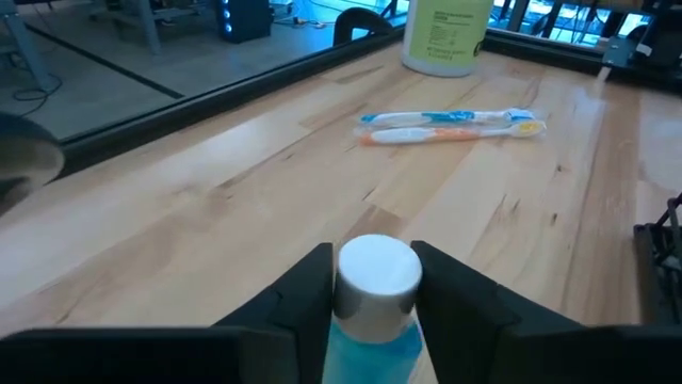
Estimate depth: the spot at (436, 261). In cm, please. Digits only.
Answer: 8.9
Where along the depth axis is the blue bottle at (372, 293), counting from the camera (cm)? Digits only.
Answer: 8.2
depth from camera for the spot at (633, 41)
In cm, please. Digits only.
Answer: 52.7
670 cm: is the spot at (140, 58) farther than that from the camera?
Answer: no
